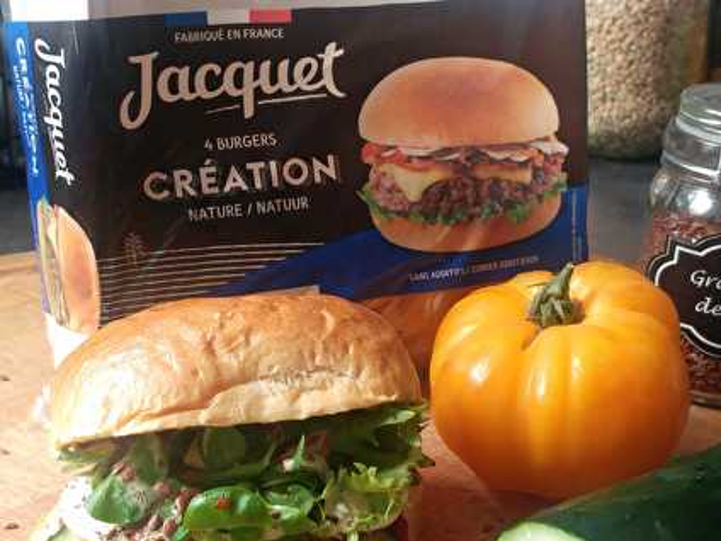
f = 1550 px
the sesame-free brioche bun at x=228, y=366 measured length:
10 centimeters
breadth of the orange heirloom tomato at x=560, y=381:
8 centimeters
